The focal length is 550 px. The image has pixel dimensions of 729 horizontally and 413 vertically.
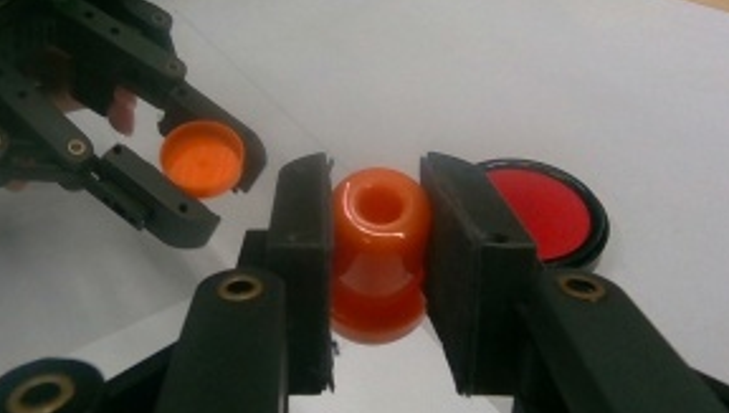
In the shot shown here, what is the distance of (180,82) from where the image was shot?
18.2cm

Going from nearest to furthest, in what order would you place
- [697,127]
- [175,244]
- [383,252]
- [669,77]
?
[383,252] → [175,244] → [697,127] → [669,77]

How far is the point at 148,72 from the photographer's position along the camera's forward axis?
0.588ft

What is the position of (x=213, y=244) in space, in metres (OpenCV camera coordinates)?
(-0.068, 0.017, 0.245)

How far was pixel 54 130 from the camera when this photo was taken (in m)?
0.15

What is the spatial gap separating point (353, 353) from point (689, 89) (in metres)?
0.25

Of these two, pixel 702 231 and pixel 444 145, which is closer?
pixel 702 231

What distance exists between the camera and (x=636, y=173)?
0.27 m

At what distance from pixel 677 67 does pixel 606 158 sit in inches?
4.27

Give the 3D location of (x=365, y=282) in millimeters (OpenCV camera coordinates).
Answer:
(0, 13, 95)

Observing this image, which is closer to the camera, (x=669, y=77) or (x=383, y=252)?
(x=383, y=252)

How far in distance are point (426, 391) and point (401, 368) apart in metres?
0.01

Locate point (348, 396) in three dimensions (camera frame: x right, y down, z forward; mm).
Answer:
(-6, 63, 188)

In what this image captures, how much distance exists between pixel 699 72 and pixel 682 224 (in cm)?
13.7

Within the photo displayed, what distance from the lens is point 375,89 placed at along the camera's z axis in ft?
1.09

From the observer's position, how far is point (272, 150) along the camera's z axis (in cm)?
29.5

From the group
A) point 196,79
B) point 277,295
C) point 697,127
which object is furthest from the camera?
point 196,79

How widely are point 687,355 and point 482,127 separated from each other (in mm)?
147

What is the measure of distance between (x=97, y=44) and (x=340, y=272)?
13.7cm

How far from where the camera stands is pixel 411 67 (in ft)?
1.15

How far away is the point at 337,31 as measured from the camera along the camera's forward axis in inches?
15.54

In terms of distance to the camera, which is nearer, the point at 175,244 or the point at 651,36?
the point at 175,244

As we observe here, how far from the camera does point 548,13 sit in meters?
0.40
